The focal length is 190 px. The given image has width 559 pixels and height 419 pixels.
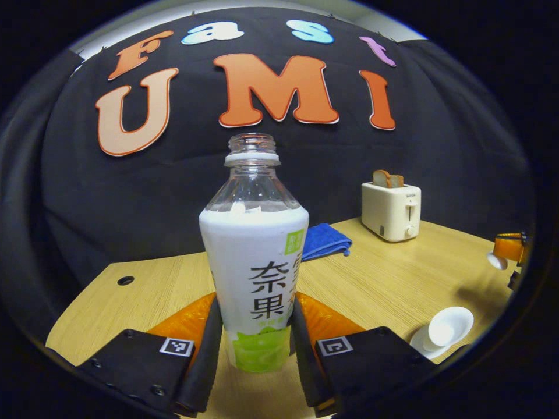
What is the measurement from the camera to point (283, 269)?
3.38 inches

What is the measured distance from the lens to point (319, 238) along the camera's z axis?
497mm

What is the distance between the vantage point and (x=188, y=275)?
1.294 ft

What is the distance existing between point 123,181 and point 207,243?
522 mm

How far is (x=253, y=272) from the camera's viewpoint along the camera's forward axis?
0.265ft

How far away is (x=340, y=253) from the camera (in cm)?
44.9

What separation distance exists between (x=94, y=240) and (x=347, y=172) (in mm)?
918

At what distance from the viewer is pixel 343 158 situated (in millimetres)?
598

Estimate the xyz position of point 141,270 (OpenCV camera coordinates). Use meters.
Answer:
(-0.383, 0.200, 0.394)

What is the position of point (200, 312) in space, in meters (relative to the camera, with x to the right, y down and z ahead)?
(-0.046, 0.072, 0.090)

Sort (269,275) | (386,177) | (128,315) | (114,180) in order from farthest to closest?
1. (386,177)
2. (114,180)
3. (128,315)
4. (269,275)

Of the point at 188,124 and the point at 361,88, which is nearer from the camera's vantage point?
the point at 188,124

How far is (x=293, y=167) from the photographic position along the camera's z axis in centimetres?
54.7

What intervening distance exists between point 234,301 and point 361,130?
72.2 centimetres

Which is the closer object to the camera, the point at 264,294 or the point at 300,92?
the point at 264,294

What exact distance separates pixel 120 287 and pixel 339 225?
2.366 feet

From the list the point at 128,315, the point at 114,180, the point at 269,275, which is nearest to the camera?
the point at 269,275

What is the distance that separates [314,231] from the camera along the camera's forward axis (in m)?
0.556

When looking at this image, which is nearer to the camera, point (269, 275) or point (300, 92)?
point (269, 275)

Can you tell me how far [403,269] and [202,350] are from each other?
417 mm

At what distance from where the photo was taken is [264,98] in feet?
1.527

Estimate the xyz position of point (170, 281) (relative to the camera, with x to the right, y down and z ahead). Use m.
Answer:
(-0.254, 0.199, 0.358)

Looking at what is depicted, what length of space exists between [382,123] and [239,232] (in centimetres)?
80.8
